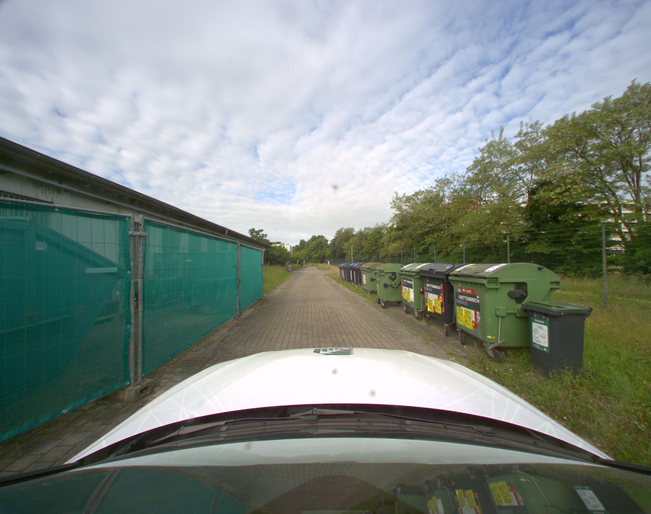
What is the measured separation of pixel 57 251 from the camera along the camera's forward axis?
2135 millimetres

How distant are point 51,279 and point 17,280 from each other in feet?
0.60

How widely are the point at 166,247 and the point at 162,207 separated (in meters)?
9.06

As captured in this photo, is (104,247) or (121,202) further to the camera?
(121,202)

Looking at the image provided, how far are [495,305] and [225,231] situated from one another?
61.9ft

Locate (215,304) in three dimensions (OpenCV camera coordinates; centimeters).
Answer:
(-222, 93, 470)

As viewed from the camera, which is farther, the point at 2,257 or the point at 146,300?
the point at 146,300

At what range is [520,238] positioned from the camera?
21.6 m

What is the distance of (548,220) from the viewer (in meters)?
20.8

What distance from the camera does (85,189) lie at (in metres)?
7.31

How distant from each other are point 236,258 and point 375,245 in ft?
209

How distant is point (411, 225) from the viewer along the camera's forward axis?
46313 mm

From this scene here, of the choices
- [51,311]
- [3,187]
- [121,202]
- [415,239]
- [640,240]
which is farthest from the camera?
[415,239]

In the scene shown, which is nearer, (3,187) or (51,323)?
(51,323)

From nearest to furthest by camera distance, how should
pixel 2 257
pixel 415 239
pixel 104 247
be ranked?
pixel 2 257 → pixel 104 247 → pixel 415 239

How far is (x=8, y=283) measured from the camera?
1.90 meters

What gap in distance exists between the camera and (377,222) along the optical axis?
71.9 meters

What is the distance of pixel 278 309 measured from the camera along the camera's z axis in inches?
297

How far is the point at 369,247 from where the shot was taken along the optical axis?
68698 mm

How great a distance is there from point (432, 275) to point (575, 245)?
2158 cm

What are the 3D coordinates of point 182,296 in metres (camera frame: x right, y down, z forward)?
(-2.23, 0.61, 3.68)

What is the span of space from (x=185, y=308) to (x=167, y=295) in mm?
565

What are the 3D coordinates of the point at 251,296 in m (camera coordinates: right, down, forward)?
(-2.46, 1.26, 7.64)
